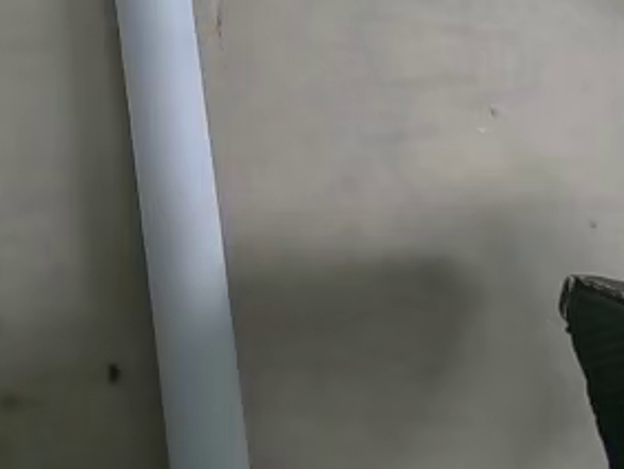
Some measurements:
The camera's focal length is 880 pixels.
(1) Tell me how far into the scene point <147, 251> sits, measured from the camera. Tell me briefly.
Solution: Close to 104 mm.
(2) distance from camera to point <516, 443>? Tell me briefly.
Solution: I'd say 115 mm.
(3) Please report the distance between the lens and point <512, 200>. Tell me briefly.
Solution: Depth: 125 mm.
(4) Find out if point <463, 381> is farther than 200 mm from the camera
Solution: No
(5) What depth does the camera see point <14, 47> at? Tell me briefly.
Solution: Approximately 112 mm.
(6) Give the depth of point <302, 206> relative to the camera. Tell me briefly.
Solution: The camera is 117 mm from point <302, 206>.
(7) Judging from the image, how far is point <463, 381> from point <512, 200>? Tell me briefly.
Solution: I get 27 mm.
